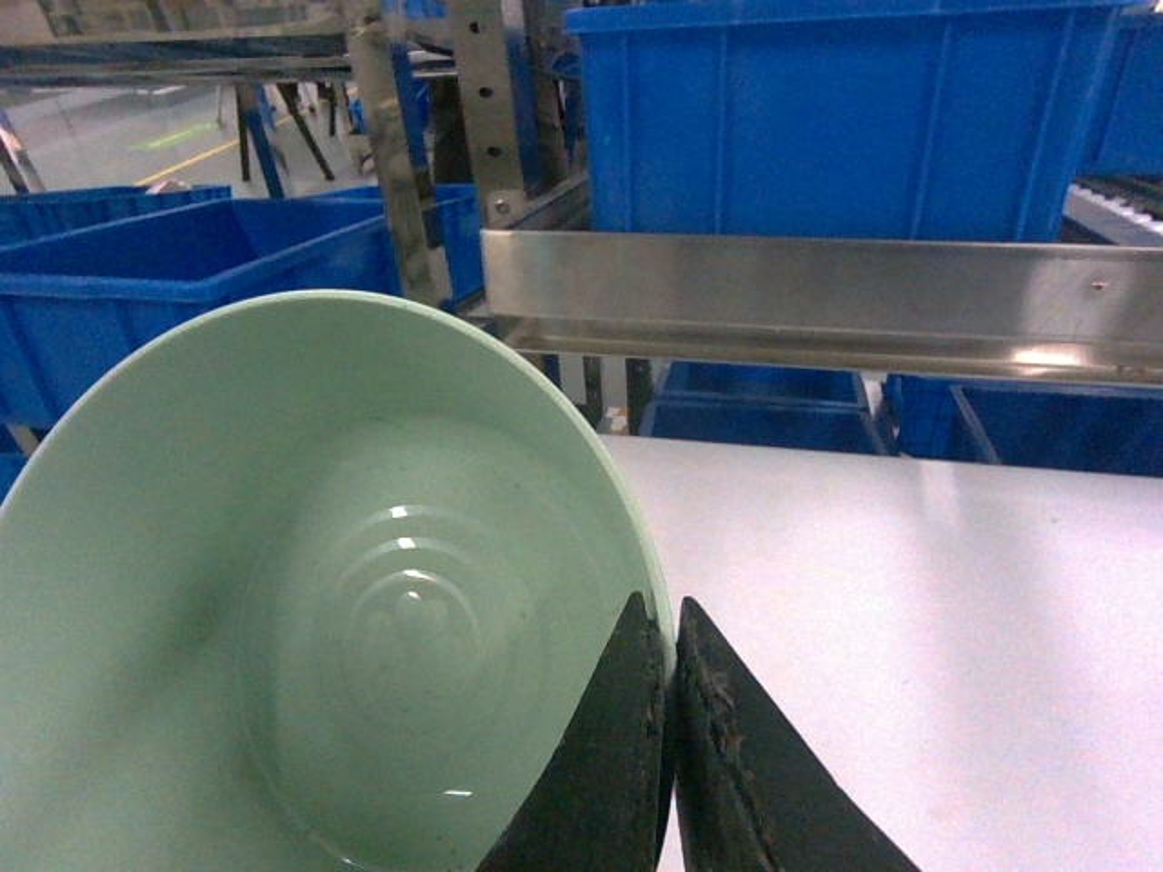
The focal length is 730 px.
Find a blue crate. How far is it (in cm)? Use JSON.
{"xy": [898, 118], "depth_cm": 47.0}
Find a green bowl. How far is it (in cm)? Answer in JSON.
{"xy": [324, 554], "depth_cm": 15.2}
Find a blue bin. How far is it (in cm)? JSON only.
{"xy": [29, 217], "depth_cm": 119.4}
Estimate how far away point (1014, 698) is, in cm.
41.9
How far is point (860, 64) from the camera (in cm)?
45.9
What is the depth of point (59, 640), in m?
0.13
